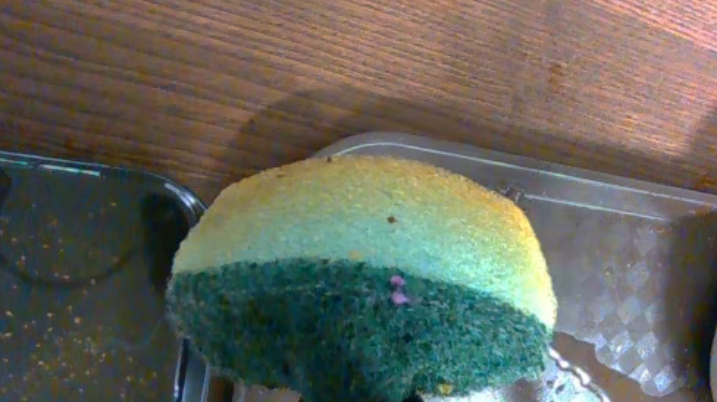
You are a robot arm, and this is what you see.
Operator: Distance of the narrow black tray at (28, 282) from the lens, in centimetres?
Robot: 16 cm
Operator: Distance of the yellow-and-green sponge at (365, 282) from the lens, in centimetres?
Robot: 7 cm
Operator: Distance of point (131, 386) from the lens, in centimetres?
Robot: 17 cm
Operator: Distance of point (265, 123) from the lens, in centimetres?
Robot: 18 cm
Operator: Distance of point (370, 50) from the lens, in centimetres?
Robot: 18 cm
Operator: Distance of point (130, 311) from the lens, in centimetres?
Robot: 17 cm
